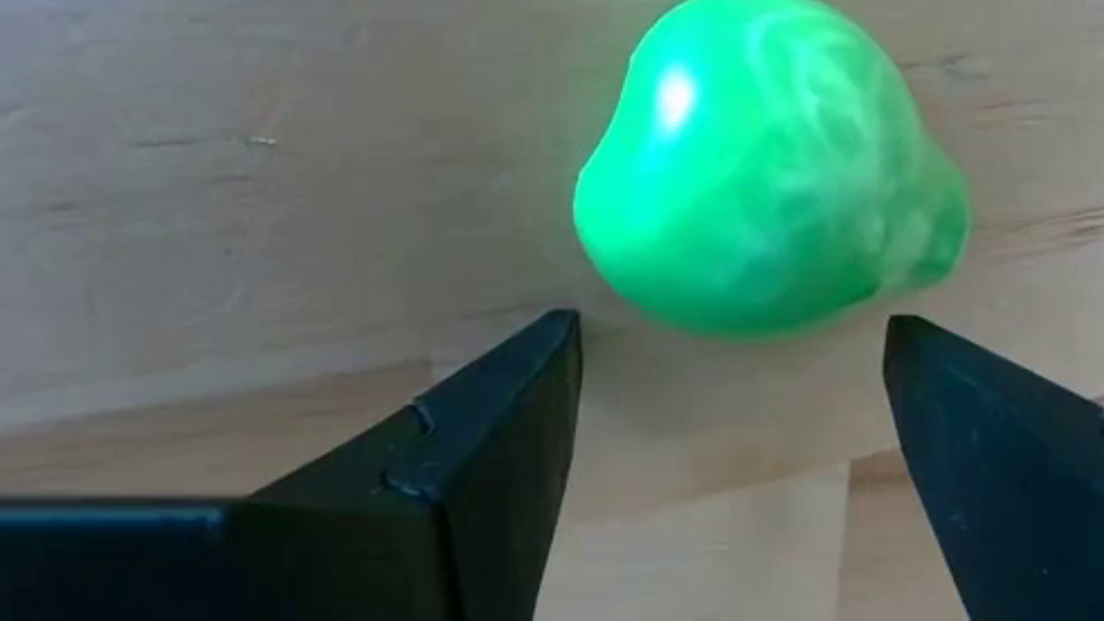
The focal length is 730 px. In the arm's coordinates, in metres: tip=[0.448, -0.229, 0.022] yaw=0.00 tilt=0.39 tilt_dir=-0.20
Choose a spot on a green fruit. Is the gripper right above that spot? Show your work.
Green fruit: pixel (765, 160)
Spot straight below the gripper: (713, 332)
Offset right in the picture ≈ -0.005 m (as if seen from straight overhead; perspective puts the point's pixel right of the landing spot)
Offset up in the picture ≈ 0.036 m
Picture right, in the arm's axes = (cos(yaw), sin(yaw)) = (cos(0.00), sin(0.00)) = (1.000, 0.000)
Picture up, in the arm's axes = (-sin(yaw), cos(yaw)) = (0.000, 1.000)
Move = offset right * picture right + offset up * picture up = -0.005 * (1.000, 0.000) + 0.036 * (0.000, 1.000) = (-0.005, 0.036) m
New position = tip + move = (0.448, -0.229) + (-0.005, 0.036) = (0.443, -0.193) m
Distance to move = sqrt((-0.005)^2 + 0.036^2) = 0.036 m
Lined up (within 0.02 m)? 0.036 >= 0.02, so no
